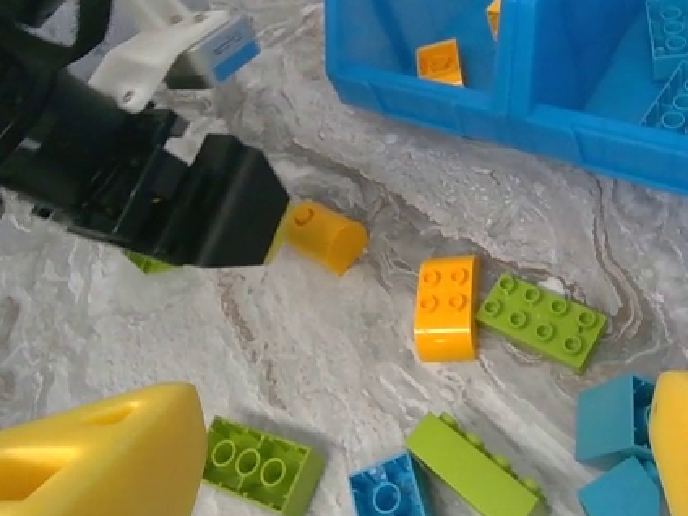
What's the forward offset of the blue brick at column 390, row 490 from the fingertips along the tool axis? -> The blue brick at column 390, row 490 is 131 millimeters ahead.
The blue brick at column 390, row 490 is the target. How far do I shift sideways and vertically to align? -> It needs 14 millimeters left and 188 millimeters down.
